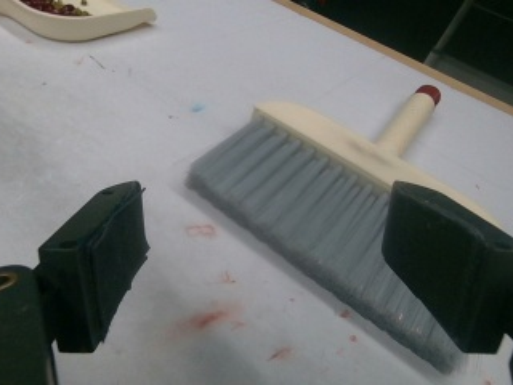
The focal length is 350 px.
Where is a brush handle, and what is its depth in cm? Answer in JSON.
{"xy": [401, 130], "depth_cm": 24.9}
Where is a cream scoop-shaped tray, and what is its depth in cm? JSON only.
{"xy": [113, 18], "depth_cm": 28.3}
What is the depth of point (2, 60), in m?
0.23
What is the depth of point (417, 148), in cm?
27.1
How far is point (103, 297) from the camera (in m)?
0.07
